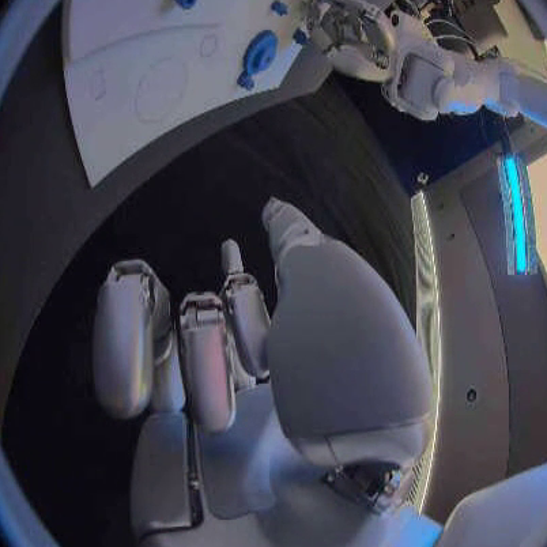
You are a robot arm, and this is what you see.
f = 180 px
<question>Determine the distance from the spot at <241, 74> to the spot at <166, 100>. Answer in centimetres. No need to be exact.</question>
<answer>13</answer>
<question>How far off is the spot at <151, 132> from whoever took this picture (centimetres)? No need to be exact.</question>
<answer>16</answer>
<question>Depth to the spot at <241, 74>, please. Answer in centimetres. No need to be exact.</question>
<answer>21</answer>
